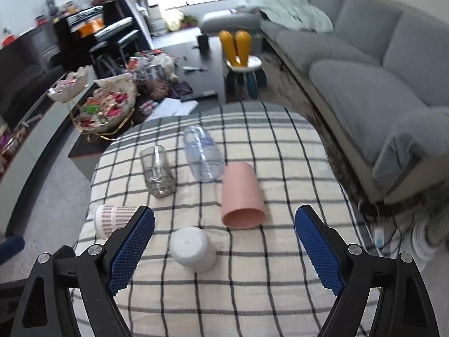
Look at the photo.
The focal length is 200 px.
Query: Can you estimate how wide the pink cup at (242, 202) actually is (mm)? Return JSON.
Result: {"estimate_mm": 65}
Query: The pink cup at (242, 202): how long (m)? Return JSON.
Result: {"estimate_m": 0.119}
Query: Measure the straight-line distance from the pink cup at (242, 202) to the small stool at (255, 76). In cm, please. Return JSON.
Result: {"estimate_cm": 135.8}
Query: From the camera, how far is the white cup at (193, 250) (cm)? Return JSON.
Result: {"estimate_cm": 26.8}
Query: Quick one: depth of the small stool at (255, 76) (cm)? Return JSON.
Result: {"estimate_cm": 146.8}
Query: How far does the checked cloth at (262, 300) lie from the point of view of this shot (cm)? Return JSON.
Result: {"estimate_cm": 24.9}
